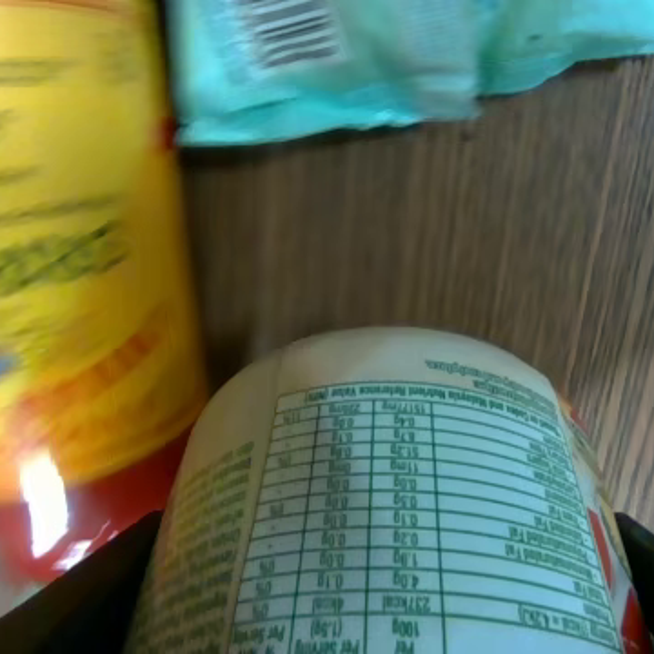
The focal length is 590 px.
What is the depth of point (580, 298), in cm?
11.6
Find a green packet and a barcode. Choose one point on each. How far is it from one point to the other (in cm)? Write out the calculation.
Green packet: pixel (295, 69), depth ~ 10.1 cm
Barcode: pixel (291, 26), depth ~ 9.8 cm
Offset across the image ~ 0.6 cm
Depth offset = 10.1 - 9.8 = 0.3 cm
Distance = sqrt(offset across the image**2 + depth offset**2) = sqrt(0.6**2 + 0.3**2) = 0.7 cm
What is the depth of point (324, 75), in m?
0.102
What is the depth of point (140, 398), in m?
0.101
